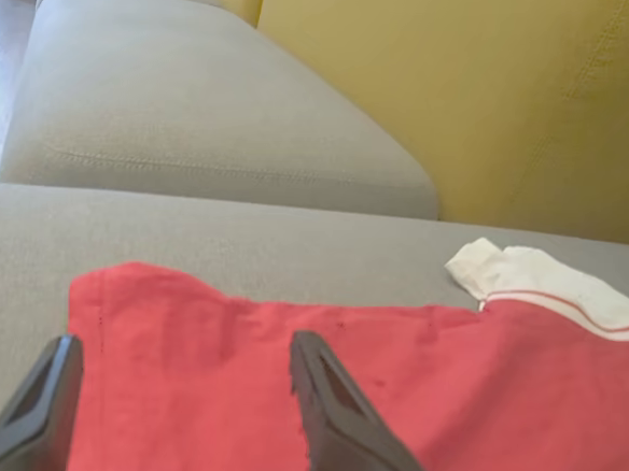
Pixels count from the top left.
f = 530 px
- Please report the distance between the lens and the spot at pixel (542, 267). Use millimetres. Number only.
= 432
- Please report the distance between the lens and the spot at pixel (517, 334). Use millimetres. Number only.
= 350
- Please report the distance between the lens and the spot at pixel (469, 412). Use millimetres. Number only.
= 279
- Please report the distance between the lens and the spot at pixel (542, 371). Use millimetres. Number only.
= 333
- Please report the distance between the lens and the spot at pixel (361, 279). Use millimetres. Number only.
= 380
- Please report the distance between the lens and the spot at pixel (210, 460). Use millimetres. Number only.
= 208
